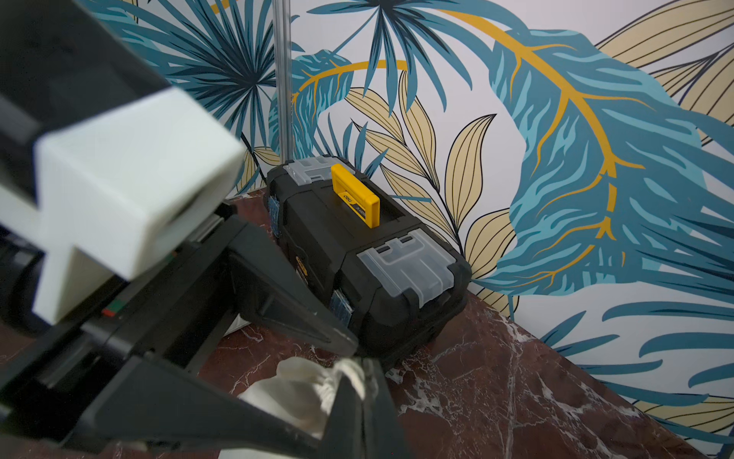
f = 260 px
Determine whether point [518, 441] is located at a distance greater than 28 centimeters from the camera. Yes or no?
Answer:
Yes.
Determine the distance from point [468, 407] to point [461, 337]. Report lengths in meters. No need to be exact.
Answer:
They're about 0.12 meters apart.
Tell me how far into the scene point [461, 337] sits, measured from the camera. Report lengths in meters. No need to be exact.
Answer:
I'd say 0.50 meters.
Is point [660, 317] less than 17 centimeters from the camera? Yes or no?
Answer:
No.
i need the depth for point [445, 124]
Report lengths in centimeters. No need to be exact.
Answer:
It's 52 centimeters away.
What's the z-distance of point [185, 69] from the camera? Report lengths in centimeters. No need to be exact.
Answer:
58 centimeters.
